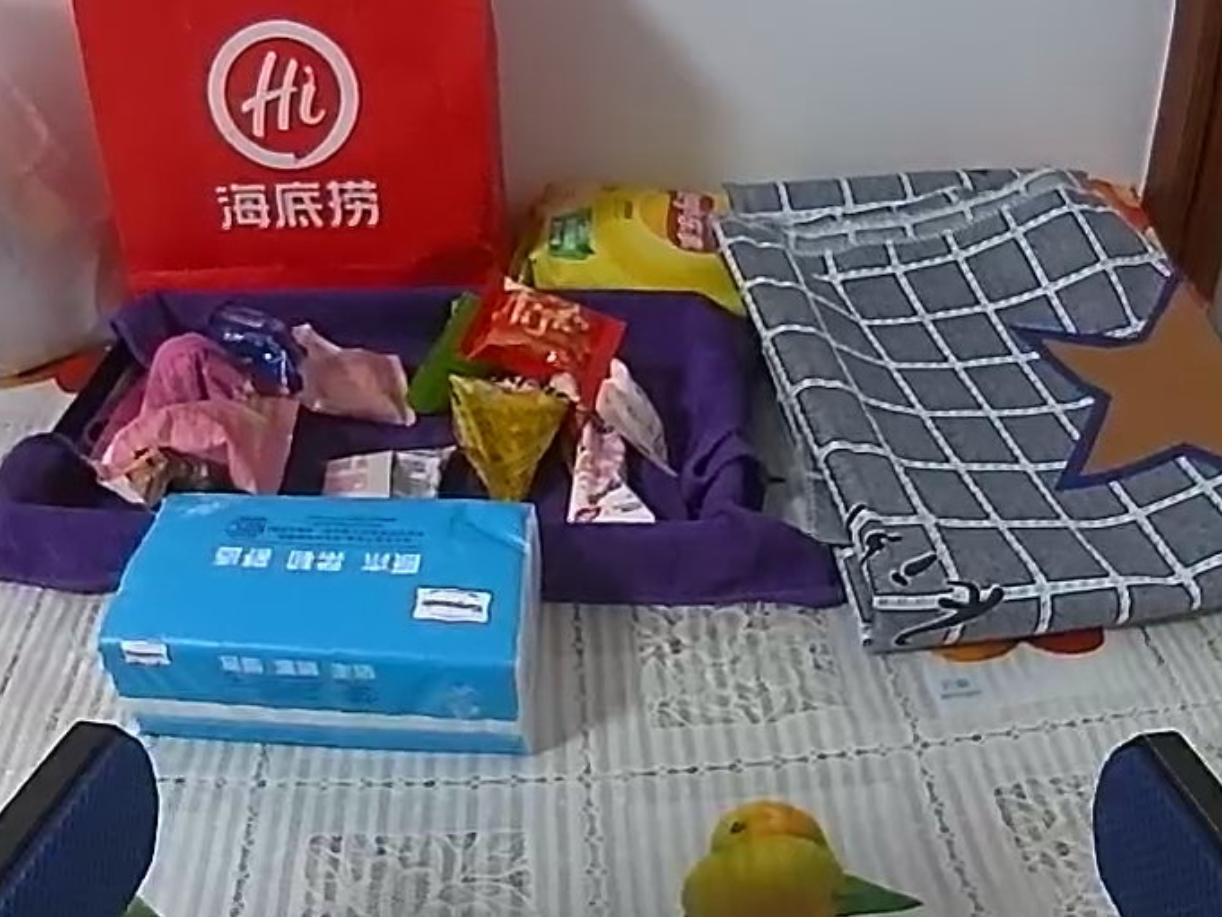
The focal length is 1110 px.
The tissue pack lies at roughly thirty-seven centimetres from the camera.
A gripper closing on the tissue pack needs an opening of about ten centimetres.
